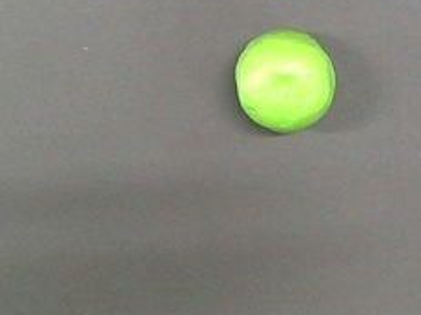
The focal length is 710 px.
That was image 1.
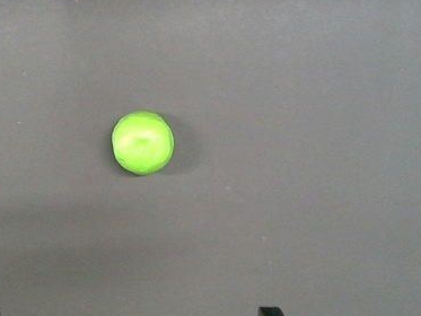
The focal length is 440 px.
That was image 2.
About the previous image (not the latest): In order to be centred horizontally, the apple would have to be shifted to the left.
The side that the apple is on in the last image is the left.
